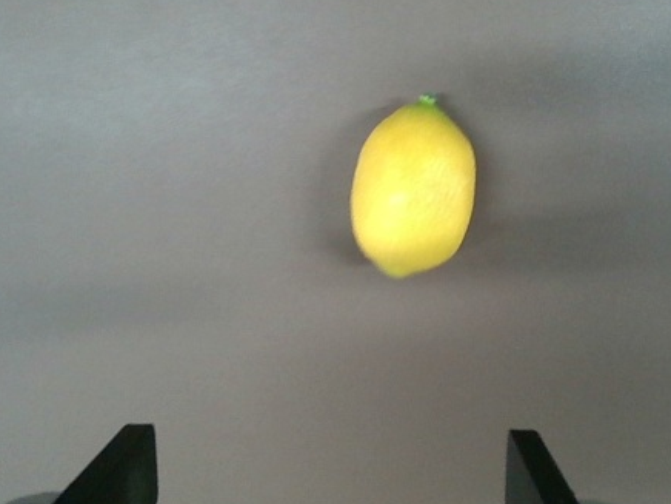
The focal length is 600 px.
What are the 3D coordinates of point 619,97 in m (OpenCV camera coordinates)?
(0.156, -0.085, 0.316)

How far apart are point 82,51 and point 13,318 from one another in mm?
166

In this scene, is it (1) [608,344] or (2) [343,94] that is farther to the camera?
(1) [608,344]

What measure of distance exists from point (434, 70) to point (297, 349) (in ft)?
0.597

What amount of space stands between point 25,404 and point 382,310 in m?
0.234

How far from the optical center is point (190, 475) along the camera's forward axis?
39.7 cm

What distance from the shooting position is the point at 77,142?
34.1 centimetres

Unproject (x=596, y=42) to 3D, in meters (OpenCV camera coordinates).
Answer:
(0.140, -0.113, 0.309)

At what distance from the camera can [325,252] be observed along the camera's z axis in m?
0.350

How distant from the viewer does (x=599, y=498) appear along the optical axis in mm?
386

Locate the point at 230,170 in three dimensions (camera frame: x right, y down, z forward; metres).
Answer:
(-0.059, -0.046, 0.340)

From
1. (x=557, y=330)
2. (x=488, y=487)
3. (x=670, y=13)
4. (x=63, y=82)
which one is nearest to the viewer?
(x=670, y=13)

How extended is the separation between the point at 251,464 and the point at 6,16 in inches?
11.74

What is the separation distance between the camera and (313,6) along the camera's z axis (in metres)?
0.313

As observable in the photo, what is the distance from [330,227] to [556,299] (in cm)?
14.1

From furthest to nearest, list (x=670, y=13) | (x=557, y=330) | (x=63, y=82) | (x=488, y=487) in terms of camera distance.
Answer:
(x=488, y=487) > (x=557, y=330) > (x=63, y=82) > (x=670, y=13)

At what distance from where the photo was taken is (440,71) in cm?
31.8

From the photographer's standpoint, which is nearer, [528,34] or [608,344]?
[528,34]

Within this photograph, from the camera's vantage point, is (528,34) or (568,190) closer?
(528,34)

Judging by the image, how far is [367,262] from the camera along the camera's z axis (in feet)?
1.151

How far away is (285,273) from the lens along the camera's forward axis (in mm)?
355

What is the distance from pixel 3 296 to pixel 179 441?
0.139 metres

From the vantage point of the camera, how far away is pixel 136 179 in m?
0.345
